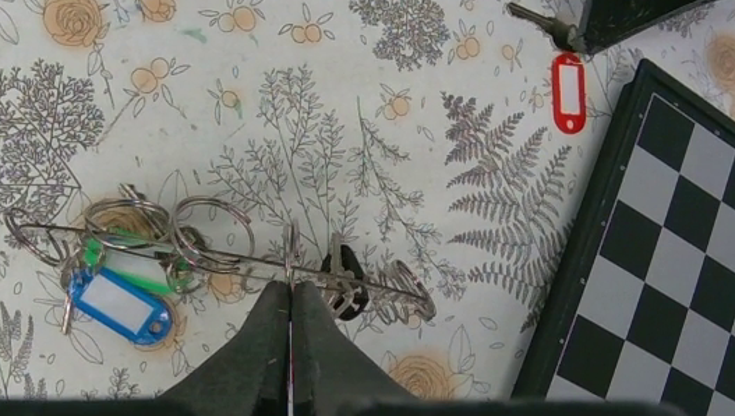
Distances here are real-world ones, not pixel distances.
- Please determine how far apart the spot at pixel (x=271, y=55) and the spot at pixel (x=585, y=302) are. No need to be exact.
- 8 inches
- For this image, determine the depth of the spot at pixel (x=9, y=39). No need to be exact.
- 10 inches
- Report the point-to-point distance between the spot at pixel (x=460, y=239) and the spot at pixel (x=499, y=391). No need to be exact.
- 3 inches
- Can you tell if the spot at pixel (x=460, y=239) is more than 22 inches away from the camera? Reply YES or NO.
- NO
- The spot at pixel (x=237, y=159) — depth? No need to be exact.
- 12 inches
